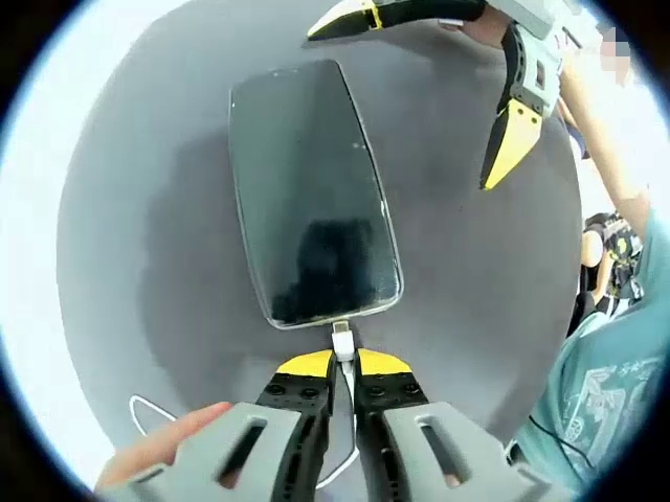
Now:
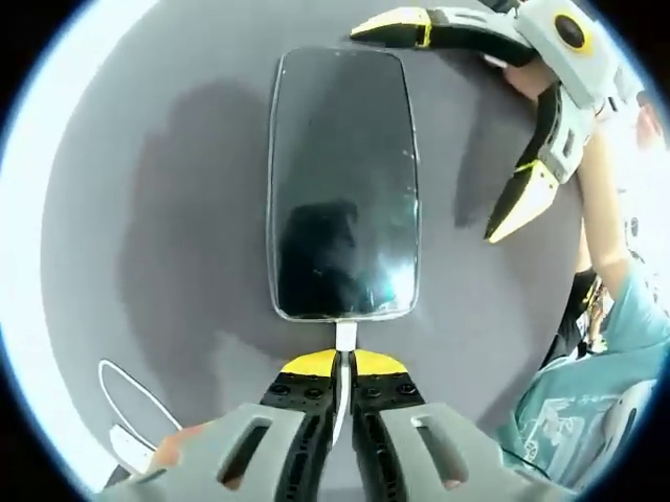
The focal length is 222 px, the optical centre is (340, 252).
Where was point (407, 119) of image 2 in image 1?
[353, 114]
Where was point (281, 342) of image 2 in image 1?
[281, 351]
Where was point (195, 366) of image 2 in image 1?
[213, 386]
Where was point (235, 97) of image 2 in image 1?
[200, 141]
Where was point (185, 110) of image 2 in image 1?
[163, 162]
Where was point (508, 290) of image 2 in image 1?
[509, 256]
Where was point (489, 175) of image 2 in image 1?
[455, 144]
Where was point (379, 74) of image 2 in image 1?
[319, 82]
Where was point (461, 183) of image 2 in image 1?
[424, 160]
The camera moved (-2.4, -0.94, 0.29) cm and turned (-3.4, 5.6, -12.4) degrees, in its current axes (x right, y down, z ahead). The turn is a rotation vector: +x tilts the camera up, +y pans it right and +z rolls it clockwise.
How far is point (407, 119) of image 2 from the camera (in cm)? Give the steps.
Match in image 1: (353, 114)
Lens distortion: too large to triangulate
Estimated depth ≈ 10.9 cm
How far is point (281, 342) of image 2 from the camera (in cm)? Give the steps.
Match in image 1: (281, 351)
Lens distortion: too large to triangulate
Estimated depth ≈ 11.5 cm
